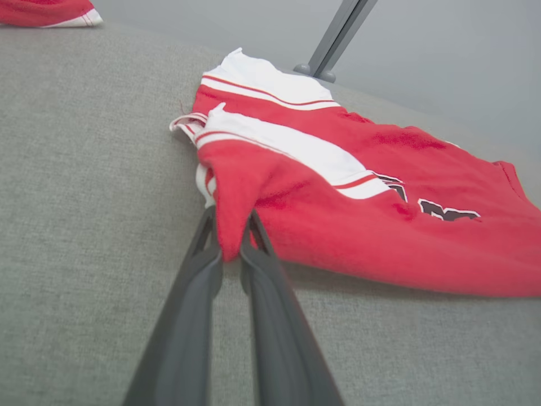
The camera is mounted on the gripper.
1. Taking depth into account, what's the distance between the surface at 58,246 and the surface at 260,18? A rough figure will do. Say it as you would aloud.
fifty-nine centimetres
2. how far is it the surface at 452,57 to the surface at 89,354
A rough figure will do. Say it as you would aloud.
eighty-four centimetres
3. Estimate the distance that separates the surface at 278,52 and the surface at 444,159. A rough figure will do. Say it as you would aloud.
forty-five centimetres
4. Depth estimate for the surface at 278,52, please. A rough figure will do. Say it as you would aloud.
sixty-two centimetres
5. For this image, determine the depth of the surface at 320,201. A rough figure will do. Say it as you would aloud.
nineteen centimetres
6. Depth of the surface at 58,246 from the viewer? A rough figure will do. Say it as you would aloud.
fifteen centimetres
7. please estimate depth for the surface at 444,159
A rough figure will do. Say it as you would aloud.
thirty-four centimetres
8. If I'm looking through this camera, how far away is the surface at 452,57? A rough figure will do. Say it as you would aloud.
sixty-six centimetres
